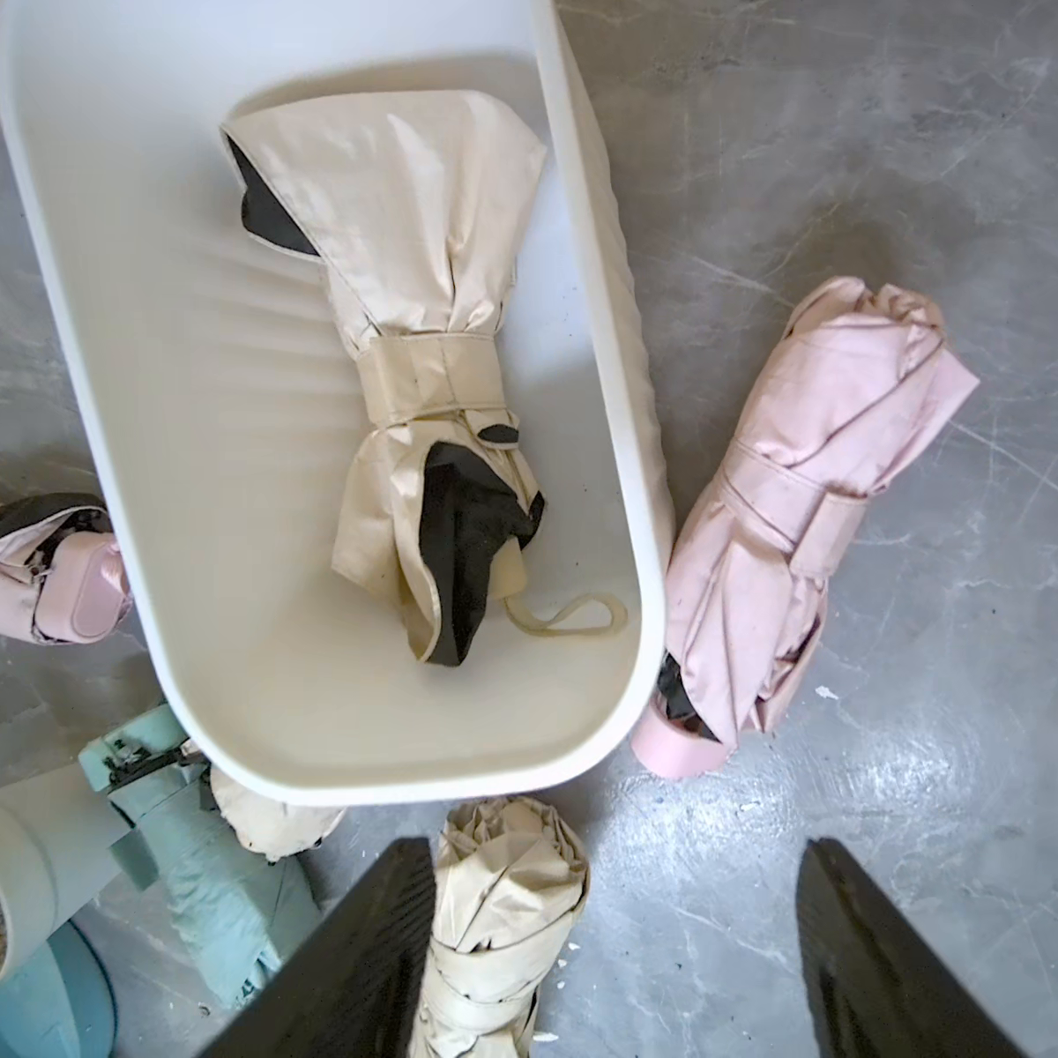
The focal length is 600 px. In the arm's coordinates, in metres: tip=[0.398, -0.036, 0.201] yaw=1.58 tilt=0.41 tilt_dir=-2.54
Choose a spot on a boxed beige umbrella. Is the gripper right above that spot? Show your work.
Boxed beige umbrella: at (416, 365)
Spot straight below the gripper: (690, 633)
Error right in the picture ≈ -0.108 m
Error up in the picture ≈ 0.093 m
Picture right, in the arm's axes = (cos(yaw), sin(yaw)) = (cos(1.58), sin(1.58)) = (-0.009, 1.000)
Picture up, in the arm's axes = (-sin(yaw), cos(yaw)) = (-1.000, -0.009)
Move = error right × picture right + error up × picture up = -0.108 × (-0.009, 1.000) + 0.093 × (-1.000, -0.009) = (-0.092, -0.109) m
Goal = tip + move = (0.398, -0.036) + (-0.092, -0.109) = (0.306, -0.145) m
Distance to move = √((-0.092)² + (-0.109)²) = 0.143 m
Lined up (within 0.02 m)? 0.143 ≥ 0.02, so no
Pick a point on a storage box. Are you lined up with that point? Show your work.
Storage box: at (216, 458)
Spot straight below the gripper: (690, 633)
Error right in the picture ≈ -0.161 m
Error up in the picture ≈ 0.059 m
Picture right, in the arm's axes = (cos(yaw), sin(yaw)) = (cos(1.58), sin(1.58)) = (-0.009, 1.000)
Picture up, in the arm's axes = (-sin(yaw), cos(yaw)) = (-1.000, -0.009)
Move = error right × picture right + error up × picture up = -0.161 × (-0.009, 1.000) + 0.059 × (-1.000, -0.009) = (-0.058, -0.162) m
Goal = tip + move = (0.398, -0.036) + (-0.058, -0.162) = (0.340, -0.198) m
Distance to move = √((-0.058)² + (-0.162)²) = 0.172 m
Lined up (within 0.02 m)? 0.172 ≥ 0.02, so no
